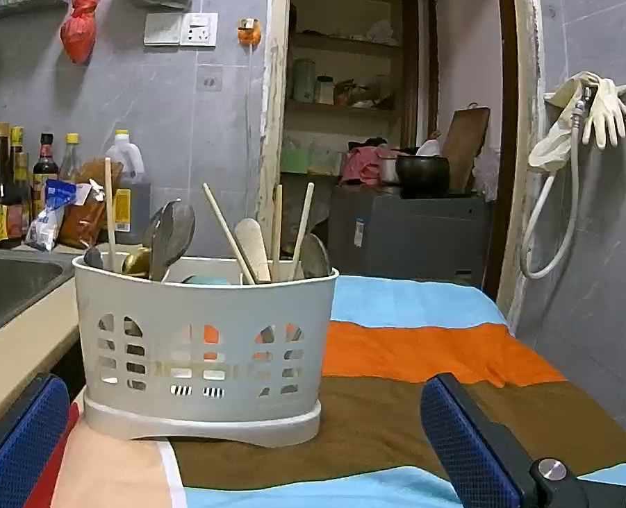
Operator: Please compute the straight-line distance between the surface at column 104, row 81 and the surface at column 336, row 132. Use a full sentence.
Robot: Between the surface at column 104, row 81 and the surface at column 336, row 132, the distance is 1571 millimeters.
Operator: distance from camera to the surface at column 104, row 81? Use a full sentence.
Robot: From where the picture was taken, the surface at column 104, row 81 is about 863 millimeters away.
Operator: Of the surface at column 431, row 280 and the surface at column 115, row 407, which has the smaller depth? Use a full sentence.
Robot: In this photo, of the surface at column 431, row 280 and the surface at column 115, row 407, the one closer to the camera is the surface at column 115, row 407.
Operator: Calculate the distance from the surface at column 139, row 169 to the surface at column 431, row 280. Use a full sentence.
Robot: The segment joining the surface at column 139, row 169 and the surface at column 431, row 280 has a length of 1052 millimeters.
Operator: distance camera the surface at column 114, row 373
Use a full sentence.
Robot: In this image, the depth of the surface at column 114, row 373 is roughly 266 millimeters.
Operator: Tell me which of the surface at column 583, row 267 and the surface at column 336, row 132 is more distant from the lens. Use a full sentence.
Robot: Depth comparison of the surface at column 583, row 267 and the surface at column 336, row 132: the farther is the surface at column 336, row 132.
